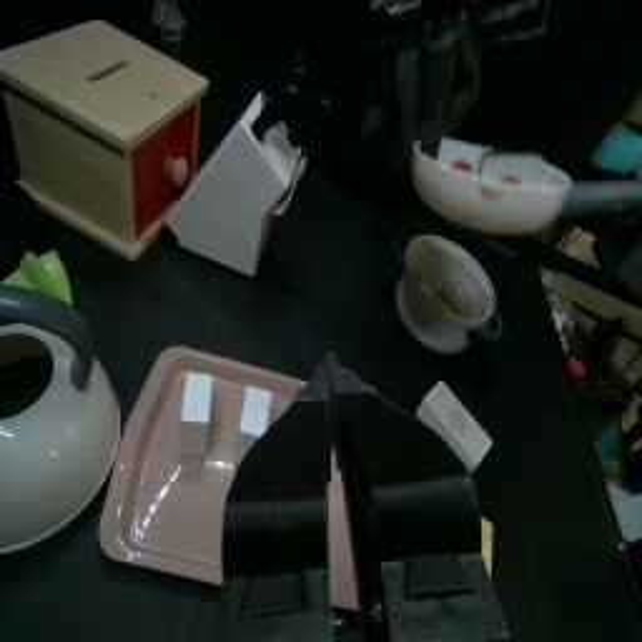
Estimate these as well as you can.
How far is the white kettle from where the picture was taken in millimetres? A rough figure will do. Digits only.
218
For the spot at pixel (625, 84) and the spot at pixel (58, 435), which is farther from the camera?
spot at pixel (625, 84)
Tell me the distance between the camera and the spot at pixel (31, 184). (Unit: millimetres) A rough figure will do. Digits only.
383
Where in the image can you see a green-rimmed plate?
green-rimmed plate not found
